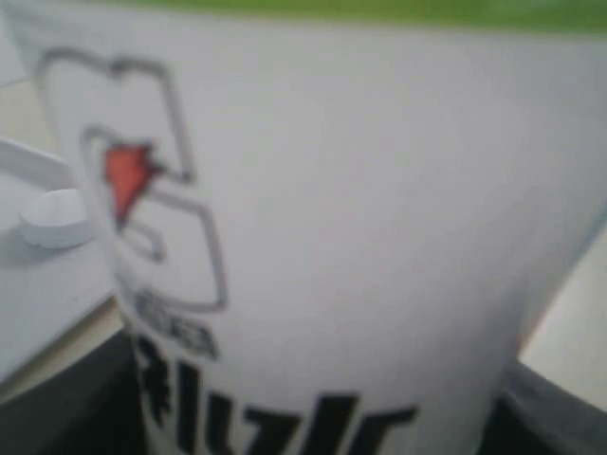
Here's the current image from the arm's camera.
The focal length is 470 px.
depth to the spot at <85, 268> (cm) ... 23
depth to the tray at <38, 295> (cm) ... 22
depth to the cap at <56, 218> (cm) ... 25
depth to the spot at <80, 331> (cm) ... 20
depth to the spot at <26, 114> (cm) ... 39
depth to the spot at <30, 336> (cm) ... 20
